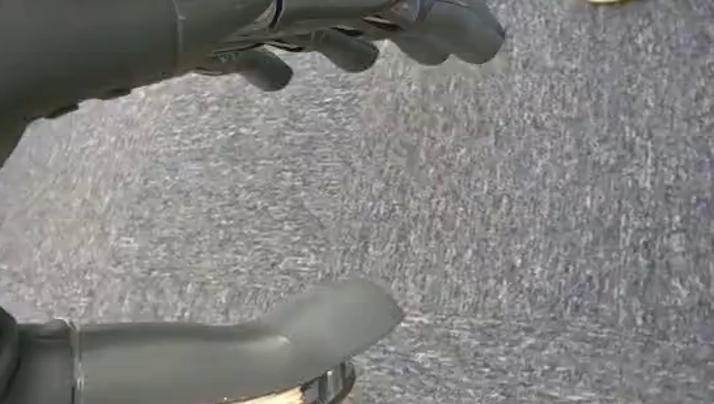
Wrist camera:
Tell me the distance between the camera and pixel (x=12, y=239). In millimeters, please. Leave out the unit. Answer: 1343
How far is pixel (x=97, y=315) from pixel (x=519, y=81)? In millimeters, please. Leave out the unit. Answer: 878
From the camera, how far is pixel (x=525, y=229)? In millimeters, please. Leave out the unit. Answer: 702
Estimate how far from the lens pixel (x=419, y=326) is. In millimeters, please. Leave out the unit. Answer: 719
Find the distance between pixel (x=12, y=239) and pixel (x=525, y=229). In millimeters, please. Leave out the unit. Answer: 1222
What's the range from the camera to pixel (x=577, y=16)? In millimeters, please. Leave out the unit. Answer: 799
Quick one: depth of pixel (x=178, y=191)? In millimeters, please. Leave out the unit. Answer: 1123
In this picture, how far from the camera is pixel (x=519, y=81)? In millimeters, please. Leave out the unit. Answer: 799
